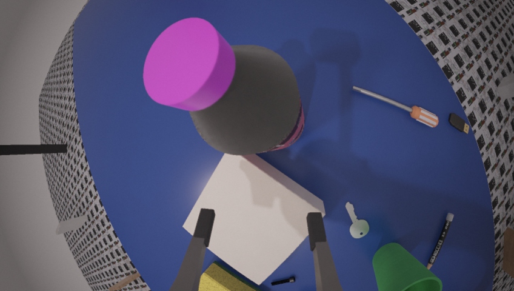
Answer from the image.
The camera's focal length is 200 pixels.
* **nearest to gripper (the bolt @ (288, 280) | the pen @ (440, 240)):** the bolt
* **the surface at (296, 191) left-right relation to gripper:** right
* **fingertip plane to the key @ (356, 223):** 3.9 cm
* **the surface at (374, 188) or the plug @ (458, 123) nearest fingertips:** the surface at (374, 188)
